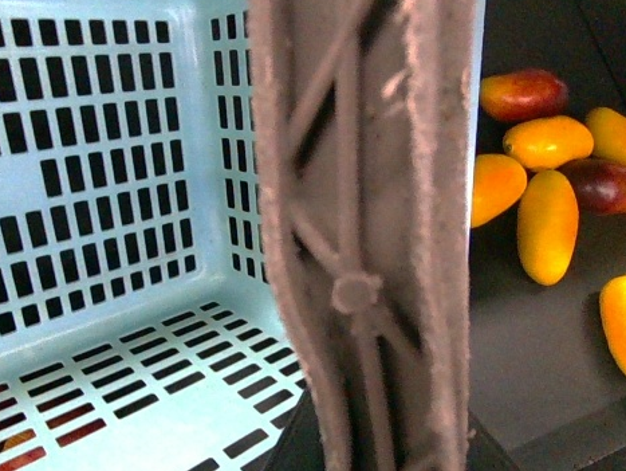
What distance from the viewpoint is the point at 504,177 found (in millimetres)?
533

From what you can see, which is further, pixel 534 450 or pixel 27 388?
pixel 534 450

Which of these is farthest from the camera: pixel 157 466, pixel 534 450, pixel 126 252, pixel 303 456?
pixel 534 450

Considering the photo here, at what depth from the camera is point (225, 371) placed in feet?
0.987

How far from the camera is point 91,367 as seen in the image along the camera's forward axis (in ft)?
1.007

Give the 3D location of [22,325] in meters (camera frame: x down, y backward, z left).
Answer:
(0.053, -0.311, 0.171)

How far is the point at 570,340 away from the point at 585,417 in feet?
0.259

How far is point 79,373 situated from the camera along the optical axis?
0.302 meters

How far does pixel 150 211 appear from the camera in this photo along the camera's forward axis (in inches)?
13.47

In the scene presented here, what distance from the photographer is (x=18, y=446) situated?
0.258 m

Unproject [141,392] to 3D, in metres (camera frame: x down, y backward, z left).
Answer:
(0.085, -0.289, 0.093)

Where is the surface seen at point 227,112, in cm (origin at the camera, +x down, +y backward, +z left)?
(-7.4, -32.3, 5.2)

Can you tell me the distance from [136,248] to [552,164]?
1.493 feet

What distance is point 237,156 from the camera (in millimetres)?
327

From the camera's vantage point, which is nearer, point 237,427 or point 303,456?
point 303,456

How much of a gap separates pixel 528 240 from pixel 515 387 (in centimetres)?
14.6

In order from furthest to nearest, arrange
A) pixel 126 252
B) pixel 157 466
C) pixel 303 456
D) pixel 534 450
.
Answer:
pixel 534 450 → pixel 126 252 → pixel 157 466 → pixel 303 456

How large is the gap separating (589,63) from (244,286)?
0.628m

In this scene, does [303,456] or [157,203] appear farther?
[157,203]

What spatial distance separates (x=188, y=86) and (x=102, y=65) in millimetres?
51

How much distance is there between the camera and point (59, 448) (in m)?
0.257

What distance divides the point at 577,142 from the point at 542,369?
10.02 inches

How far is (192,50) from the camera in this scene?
1.075 feet
